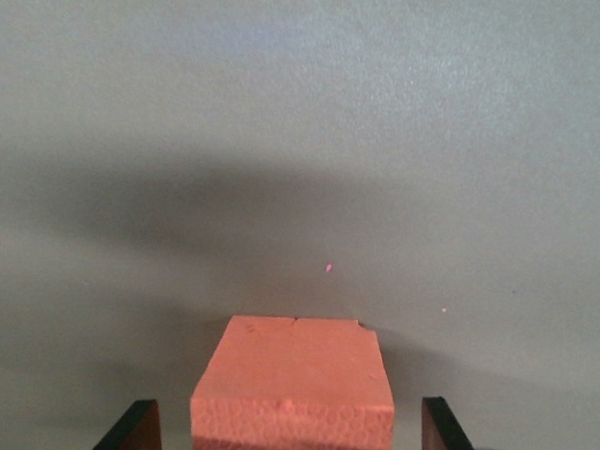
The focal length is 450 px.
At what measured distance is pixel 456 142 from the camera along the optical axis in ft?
0.534

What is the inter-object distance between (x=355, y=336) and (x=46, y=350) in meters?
0.128

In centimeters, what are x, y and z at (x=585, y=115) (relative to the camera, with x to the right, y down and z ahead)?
(10.5, -4.0, 15.9)

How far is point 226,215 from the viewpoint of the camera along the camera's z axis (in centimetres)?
17.2

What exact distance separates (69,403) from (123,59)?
0.472 ft

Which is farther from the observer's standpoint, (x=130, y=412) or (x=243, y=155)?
(x=243, y=155)

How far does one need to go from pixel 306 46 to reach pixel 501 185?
88mm

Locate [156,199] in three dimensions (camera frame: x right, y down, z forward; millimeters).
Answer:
(-54, -9, 172)

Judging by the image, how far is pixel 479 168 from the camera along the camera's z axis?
16.5cm

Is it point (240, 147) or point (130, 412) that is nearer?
point (130, 412)

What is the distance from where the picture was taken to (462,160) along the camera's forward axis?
16.4cm

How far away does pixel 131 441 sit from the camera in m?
0.126

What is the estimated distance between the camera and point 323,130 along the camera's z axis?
164 mm

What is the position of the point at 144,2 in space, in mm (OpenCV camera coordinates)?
(-53, -76, 157)

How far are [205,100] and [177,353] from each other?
0.335 ft

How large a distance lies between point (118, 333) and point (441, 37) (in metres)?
0.168

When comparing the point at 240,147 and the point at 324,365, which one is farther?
the point at 240,147

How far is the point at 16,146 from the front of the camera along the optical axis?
0.555ft

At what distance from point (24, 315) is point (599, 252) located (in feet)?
0.764

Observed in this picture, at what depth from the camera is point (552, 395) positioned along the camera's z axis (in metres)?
0.184

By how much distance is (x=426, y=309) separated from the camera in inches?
6.99
